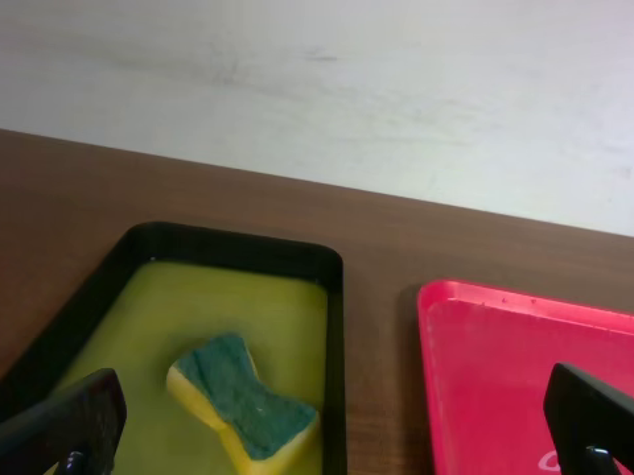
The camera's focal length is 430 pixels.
The z-distance from the camera to the spot at (186, 413) is 27.0 cm.
Looking through the camera, the spot at (33, 143) is about 60.3 cm away.
The spot at (33, 143) and the spot at (435, 32) sit about 55.5 cm from each other.
The range from the camera to the spot at (435, 32) is 52.4 cm.
From the lens, the spot at (106, 318) is about 33.3 cm away.
The scene depth at the spot at (477, 128) is 57.5 cm.
The range from the camera to the spot at (466, 215) is 60.2 cm.
From the spot at (186, 413) to the spot at (106, 318) it is 11.2 cm.
